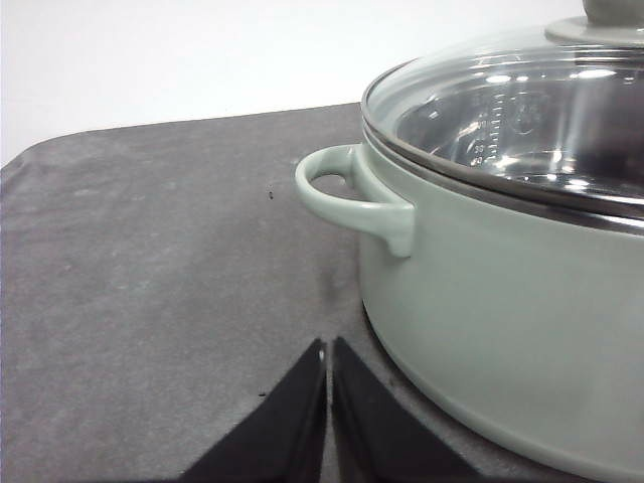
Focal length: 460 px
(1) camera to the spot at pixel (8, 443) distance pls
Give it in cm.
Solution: About 24.6 centimeters.
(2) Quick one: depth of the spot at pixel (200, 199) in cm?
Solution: Roughly 47.9 centimeters from the viewpoint.
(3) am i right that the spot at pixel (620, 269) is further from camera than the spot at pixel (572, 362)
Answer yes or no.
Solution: No.
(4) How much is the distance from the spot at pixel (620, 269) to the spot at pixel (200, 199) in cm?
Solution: The distance is about 41.4 centimeters.
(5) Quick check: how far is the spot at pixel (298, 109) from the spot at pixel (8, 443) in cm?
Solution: It comes to 58.7 centimeters.
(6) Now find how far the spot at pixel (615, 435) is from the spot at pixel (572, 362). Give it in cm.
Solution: About 3.6 centimeters.
